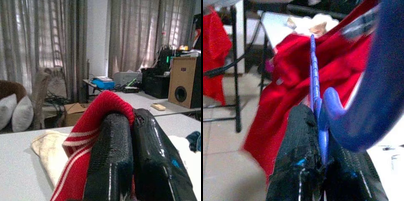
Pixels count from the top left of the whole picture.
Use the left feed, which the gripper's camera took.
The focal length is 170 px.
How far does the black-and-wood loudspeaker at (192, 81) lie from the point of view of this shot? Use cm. About 101.2 centimeters
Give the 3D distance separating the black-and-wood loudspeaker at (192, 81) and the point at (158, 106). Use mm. About 259 millimeters
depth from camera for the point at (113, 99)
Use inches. About 3.3 inches
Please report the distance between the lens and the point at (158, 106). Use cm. About 106.7 centimeters
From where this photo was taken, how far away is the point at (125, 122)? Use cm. About 7.8 centimeters
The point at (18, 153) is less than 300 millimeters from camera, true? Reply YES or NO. NO
